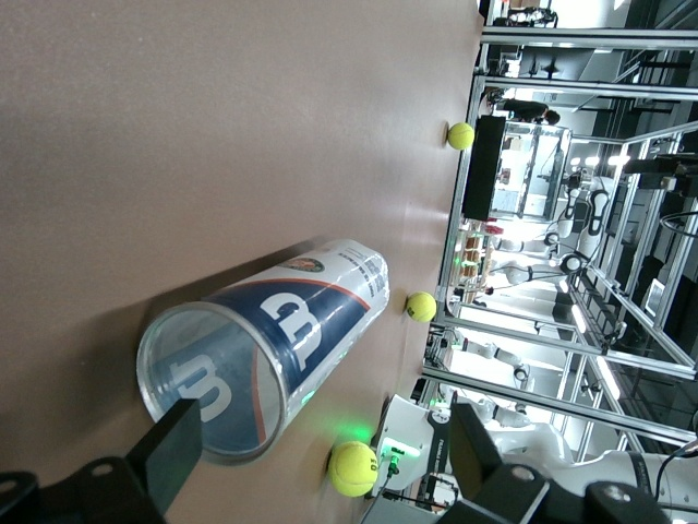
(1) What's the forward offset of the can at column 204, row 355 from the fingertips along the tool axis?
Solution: roughly 6.4 centimeters
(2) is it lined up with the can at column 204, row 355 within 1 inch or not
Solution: no
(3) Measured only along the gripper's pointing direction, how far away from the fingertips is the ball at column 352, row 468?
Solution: roughly 34.7 centimeters
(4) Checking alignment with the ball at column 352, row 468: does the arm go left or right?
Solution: right
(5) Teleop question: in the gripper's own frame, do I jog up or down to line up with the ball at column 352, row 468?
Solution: down
